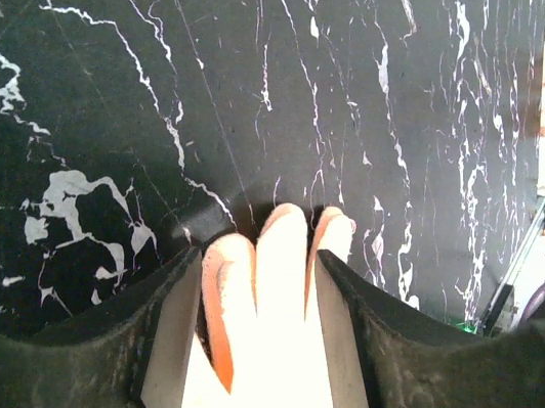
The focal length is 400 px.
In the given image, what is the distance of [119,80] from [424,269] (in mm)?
284

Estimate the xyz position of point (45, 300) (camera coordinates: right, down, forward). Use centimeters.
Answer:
(-6.8, 2.9, 11.8)

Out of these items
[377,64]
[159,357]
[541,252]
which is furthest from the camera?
[541,252]

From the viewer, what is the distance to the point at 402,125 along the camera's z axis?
0.868 ft

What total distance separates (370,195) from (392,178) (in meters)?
0.029

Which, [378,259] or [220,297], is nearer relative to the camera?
[220,297]

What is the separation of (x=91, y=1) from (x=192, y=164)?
61 millimetres

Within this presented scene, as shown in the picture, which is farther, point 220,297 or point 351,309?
point 220,297

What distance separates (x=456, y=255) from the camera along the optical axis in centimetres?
38.4

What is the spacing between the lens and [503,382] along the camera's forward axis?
4.0 cm

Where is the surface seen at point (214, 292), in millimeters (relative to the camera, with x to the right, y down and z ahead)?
(-22, 34, 154)

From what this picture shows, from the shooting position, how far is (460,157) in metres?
0.352

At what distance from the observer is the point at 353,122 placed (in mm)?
223

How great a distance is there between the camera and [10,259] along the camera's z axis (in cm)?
10.9

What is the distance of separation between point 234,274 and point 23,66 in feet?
0.316

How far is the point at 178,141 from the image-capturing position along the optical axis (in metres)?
0.144

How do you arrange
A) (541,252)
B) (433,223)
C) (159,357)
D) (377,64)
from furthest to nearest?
(541,252)
(433,223)
(377,64)
(159,357)

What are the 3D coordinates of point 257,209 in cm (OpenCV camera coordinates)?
(-0.7, 0.2, 17.8)

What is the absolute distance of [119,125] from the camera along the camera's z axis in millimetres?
127

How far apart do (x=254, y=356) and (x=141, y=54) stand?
0.122 m

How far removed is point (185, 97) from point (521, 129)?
18.94 inches

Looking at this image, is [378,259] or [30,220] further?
[378,259]

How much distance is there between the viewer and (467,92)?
34.3 cm
